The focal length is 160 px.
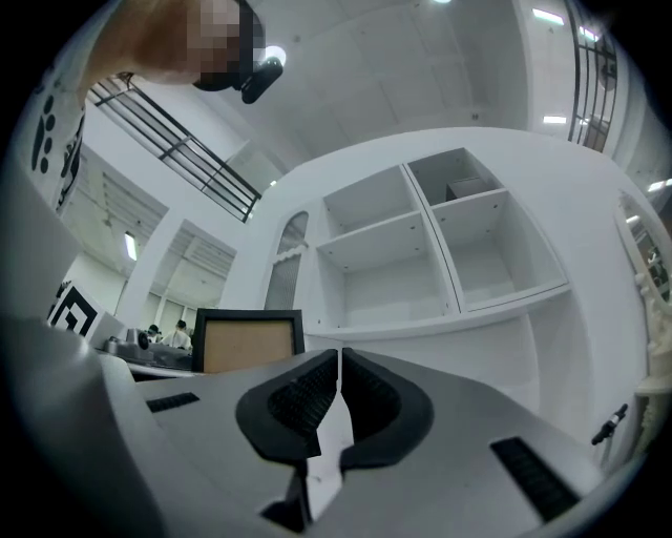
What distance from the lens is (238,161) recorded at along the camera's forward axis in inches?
105.27

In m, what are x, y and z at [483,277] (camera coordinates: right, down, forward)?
(0.513, 0.028, 0.449)

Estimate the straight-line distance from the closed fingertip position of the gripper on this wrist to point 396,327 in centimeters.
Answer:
28.3

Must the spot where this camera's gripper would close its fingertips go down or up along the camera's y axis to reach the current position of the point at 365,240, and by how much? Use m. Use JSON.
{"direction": "up", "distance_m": 0.159}

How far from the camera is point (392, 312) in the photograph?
22.67 inches

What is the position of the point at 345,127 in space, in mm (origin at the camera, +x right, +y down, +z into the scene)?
(153, -3009, 2699)

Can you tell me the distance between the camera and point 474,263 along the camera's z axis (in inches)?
19.15

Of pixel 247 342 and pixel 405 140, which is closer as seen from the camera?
pixel 247 342

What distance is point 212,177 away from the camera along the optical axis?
1.933 meters

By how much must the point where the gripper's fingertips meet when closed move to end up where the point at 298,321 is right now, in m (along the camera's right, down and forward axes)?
(-0.037, 0.003, 0.061)

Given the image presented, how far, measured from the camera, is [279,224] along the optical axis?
840 mm

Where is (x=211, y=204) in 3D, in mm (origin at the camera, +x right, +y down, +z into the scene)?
(-1638, -845, 1642)

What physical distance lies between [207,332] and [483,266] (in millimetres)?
743

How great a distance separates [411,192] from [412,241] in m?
0.178

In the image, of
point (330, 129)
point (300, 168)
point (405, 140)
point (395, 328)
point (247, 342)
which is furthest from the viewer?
point (330, 129)

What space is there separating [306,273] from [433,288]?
46.4 centimetres

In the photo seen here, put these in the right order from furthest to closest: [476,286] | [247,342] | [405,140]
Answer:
[405,140] → [476,286] → [247,342]

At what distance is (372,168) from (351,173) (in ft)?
0.666

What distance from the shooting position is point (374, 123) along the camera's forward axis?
102.92 inches

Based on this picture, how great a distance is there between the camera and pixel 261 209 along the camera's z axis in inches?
85.94

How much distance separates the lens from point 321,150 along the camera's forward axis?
3113 mm

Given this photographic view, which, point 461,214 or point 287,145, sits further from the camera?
point 287,145

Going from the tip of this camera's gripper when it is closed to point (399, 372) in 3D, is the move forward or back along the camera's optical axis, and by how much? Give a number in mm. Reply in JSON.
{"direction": "back", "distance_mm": 37}

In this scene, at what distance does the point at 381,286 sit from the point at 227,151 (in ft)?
11.886

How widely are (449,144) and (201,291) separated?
17.899 feet

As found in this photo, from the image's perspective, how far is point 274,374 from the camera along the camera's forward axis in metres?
0.068

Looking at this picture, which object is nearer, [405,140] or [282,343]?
[282,343]
